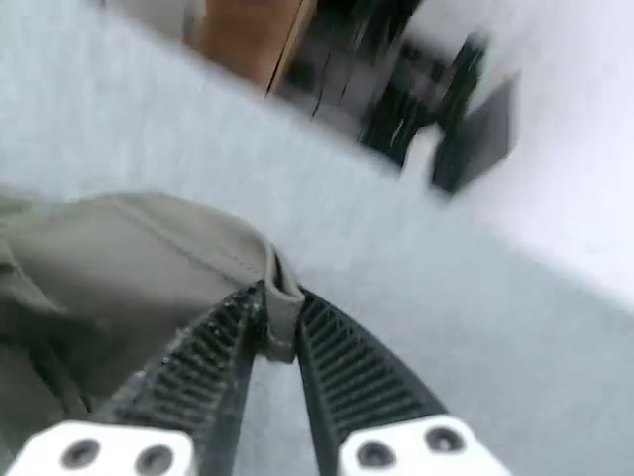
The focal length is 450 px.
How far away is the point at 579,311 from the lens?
45.1 cm

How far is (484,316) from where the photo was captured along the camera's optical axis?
1.370 ft

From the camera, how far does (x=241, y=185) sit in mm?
392

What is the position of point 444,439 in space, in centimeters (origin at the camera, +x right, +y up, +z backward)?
(2.3, -3.7, -8.0)

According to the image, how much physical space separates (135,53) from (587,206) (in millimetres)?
611

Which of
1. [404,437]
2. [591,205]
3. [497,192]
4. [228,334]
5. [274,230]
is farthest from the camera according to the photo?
[497,192]

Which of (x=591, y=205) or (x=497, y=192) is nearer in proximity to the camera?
(x=591, y=205)

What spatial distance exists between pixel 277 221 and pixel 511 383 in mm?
251

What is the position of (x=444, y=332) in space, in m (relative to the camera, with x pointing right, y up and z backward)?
(0.117, -0.089, -0.397)

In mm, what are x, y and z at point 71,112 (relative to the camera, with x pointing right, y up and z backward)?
(-199, 99, -374)

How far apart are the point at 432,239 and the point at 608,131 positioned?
431 mm

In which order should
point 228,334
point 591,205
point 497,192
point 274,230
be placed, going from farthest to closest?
point 497,192 → point 591,205 → point 274,230 → point 228,334

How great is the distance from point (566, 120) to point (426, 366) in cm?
59.2

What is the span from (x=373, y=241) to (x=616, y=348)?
0.271 m

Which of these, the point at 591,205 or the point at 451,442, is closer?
the point at 451,442

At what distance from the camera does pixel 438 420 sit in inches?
3.17

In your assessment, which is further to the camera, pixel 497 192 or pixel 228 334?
pixel 497 192

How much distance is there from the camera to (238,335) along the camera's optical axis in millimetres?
109

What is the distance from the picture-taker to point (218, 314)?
11.5cm

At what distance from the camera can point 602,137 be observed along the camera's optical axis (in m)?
0.674

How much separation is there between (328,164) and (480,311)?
19.8cm

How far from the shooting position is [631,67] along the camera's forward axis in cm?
67.9

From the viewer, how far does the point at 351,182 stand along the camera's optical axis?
1.410 feet
